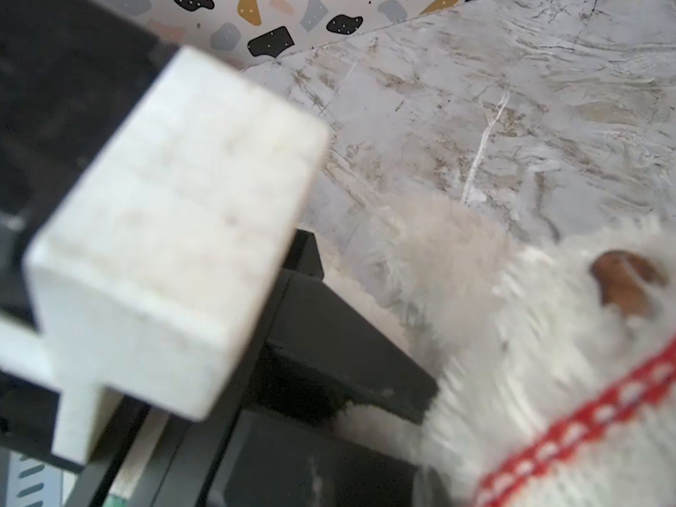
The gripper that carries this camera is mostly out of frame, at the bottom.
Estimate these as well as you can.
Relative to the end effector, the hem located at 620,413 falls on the right.
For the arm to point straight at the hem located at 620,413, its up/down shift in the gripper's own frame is 4.2 cm up.
